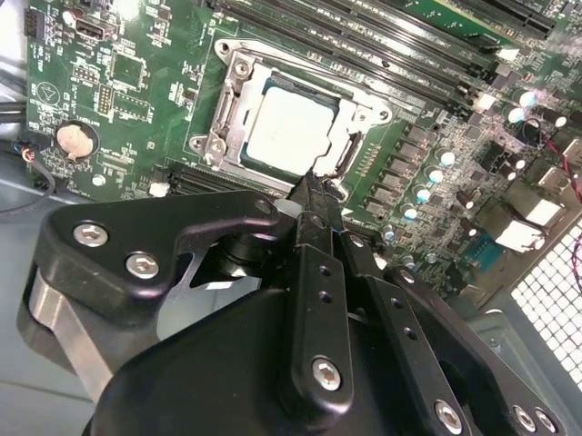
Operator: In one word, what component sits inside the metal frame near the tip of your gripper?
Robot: Processor
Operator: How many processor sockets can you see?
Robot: Just one
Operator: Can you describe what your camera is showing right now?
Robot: My black gripper is reaching over a green circuit board, with its tip close to a processor seated in a metal-framed socket.
Operator: Based on this photo, what's the distance between the cpu located at (292, 126) and pixel (486, 280)?
Robot: Approx. 6.6 in.
Operator: Given 4 in, is the caps located at (430, 174) nearer the camera than that?
Robot: No.
Operator: Is the point located at (221, 113) in excess of 3.8 in from the lens?
Robot: Yes.
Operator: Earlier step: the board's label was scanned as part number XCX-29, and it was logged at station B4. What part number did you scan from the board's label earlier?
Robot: XCX-29
